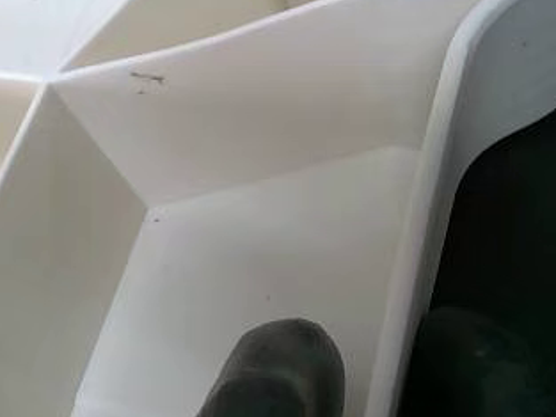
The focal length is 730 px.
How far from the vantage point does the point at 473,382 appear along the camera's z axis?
0.072 m

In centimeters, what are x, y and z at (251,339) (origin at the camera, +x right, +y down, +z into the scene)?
(-0.3, 1.5, 8.4)

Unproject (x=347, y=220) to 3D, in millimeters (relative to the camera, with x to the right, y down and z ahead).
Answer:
(13, 2, 133)

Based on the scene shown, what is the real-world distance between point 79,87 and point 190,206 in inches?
1.34

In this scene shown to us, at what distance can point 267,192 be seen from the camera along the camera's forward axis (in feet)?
0.473

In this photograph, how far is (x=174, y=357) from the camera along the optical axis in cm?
13.2

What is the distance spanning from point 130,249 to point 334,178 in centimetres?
4.5

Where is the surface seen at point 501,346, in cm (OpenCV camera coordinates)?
(2.4, 1.5, 7.6)

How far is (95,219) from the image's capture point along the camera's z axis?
13.9 cm

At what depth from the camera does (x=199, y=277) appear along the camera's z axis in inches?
5.47

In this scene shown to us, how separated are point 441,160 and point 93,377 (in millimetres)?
81

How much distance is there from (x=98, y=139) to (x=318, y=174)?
0.137 ft

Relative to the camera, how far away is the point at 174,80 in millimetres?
123

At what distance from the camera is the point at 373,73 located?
0.117 meters

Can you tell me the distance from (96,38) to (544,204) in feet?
0.281

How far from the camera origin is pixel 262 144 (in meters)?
0.136

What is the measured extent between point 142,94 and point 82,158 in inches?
0.74

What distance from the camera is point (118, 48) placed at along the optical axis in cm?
13.9
